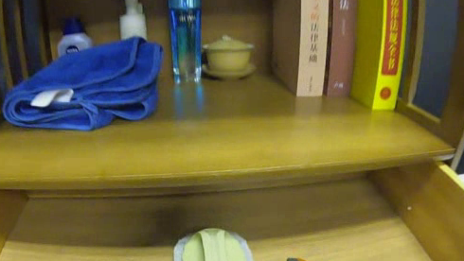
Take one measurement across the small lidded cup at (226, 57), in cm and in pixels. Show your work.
Physical size ≈ 7.8 cm
Endpoints: (204, 57), (253, 57)
Size in pixels = 253 - 204 = 49 px
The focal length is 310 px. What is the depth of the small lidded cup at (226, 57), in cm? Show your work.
Distance from the camera = focal length · physical size / size in pixels = 310 · 7.8 / 49 = 49.3 cm
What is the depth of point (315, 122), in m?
0.324
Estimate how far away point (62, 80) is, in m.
0.326
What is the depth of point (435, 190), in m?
0.266
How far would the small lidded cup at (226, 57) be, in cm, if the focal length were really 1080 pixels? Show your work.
Distance from the camera = focal length · physical size / size in pixels = 1080 · 7.8 / 49 = 171.9 cm
